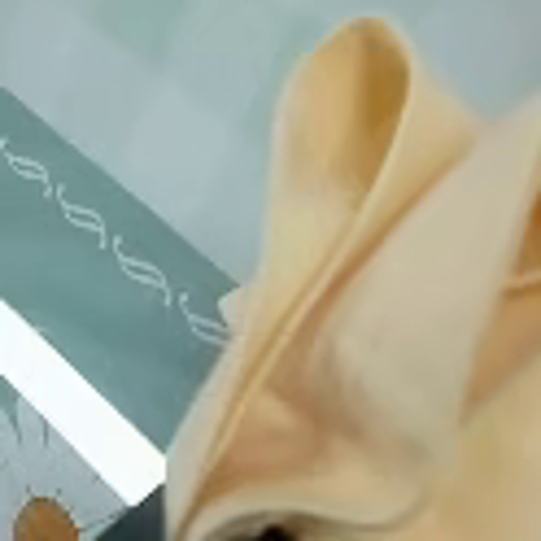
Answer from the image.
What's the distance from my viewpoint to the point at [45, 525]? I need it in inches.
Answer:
roughly 15.0 inches
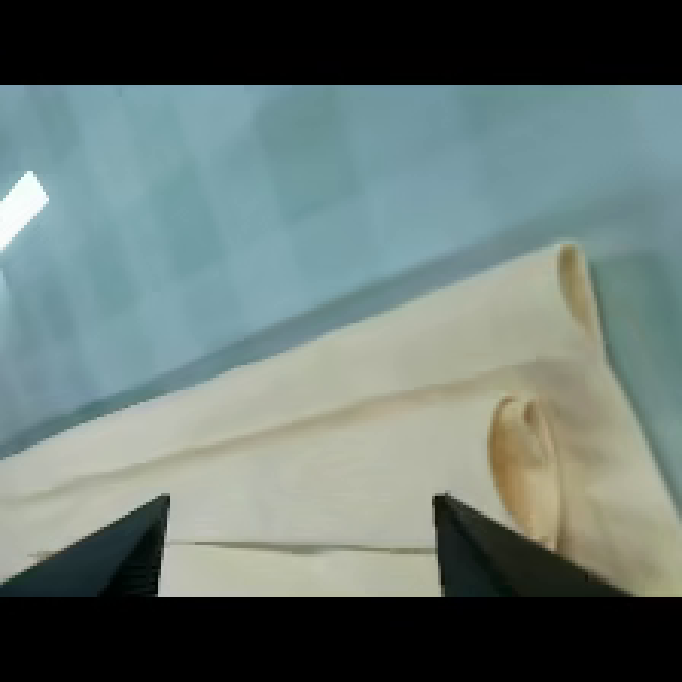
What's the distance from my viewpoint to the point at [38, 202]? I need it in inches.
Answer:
roughly 15.7 inches
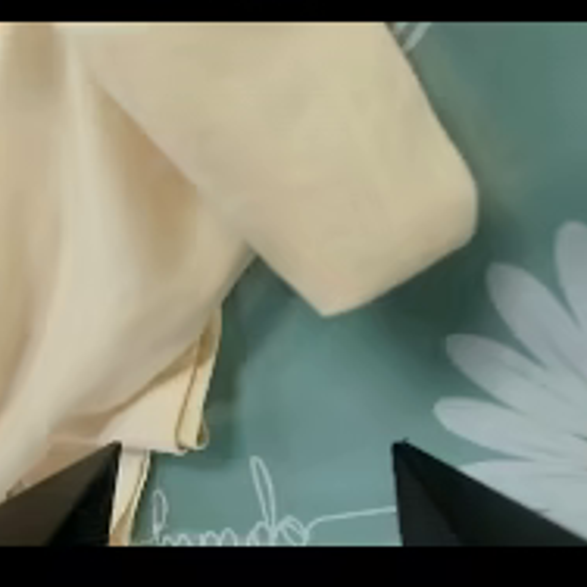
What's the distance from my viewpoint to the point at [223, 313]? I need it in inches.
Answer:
roughly 9.2 inches
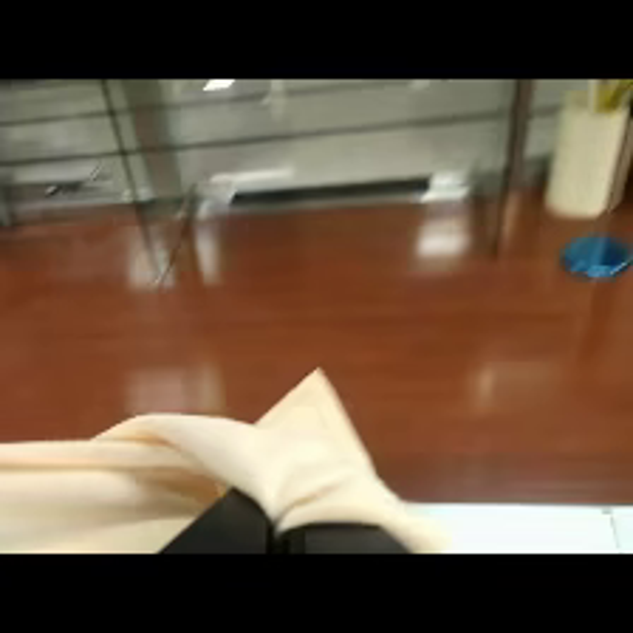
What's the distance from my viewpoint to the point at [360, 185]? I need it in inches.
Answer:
roughly 48.4 inches
